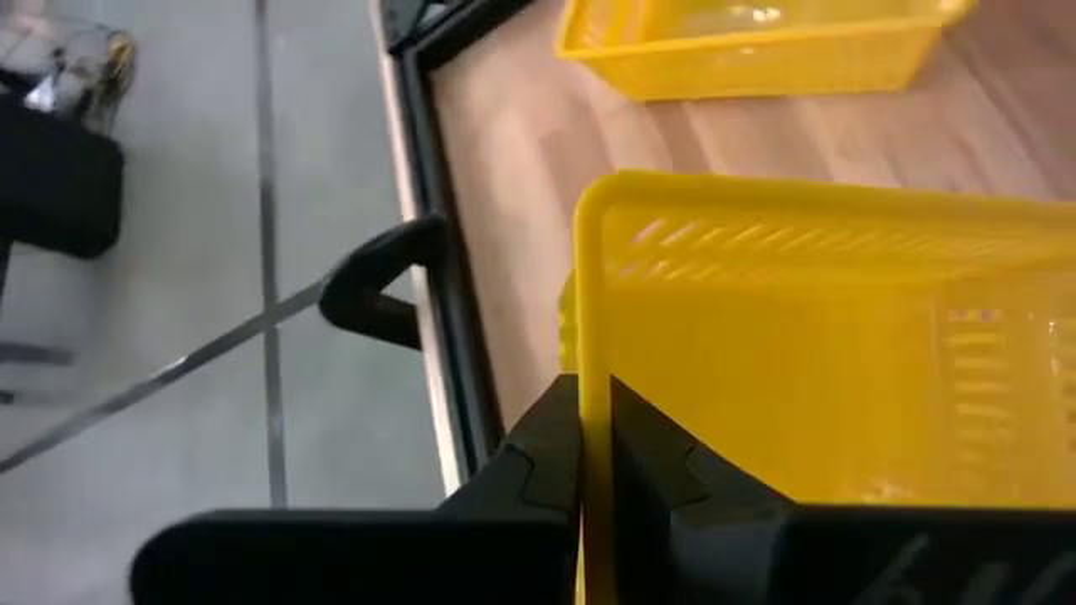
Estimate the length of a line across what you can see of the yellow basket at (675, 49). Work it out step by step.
Physical size ~ 13.8 cm
Opposite edges: (557, 50), (928, 50)
Size in pixels = 928 - 557 = 371 px
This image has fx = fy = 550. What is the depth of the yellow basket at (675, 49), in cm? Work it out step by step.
Distance from the camera = focal length * physical size / size in pixels = 550 * 13.8 / 371 = 20.5 cm
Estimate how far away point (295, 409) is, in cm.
160.6
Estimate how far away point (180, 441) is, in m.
1.860
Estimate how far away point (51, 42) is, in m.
2.681
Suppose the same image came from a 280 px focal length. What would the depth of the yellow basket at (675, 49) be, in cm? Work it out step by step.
Distance from the camera = focal length * physical size / size in pixels = 280 * 13.8 / 371 = 10.4 cm
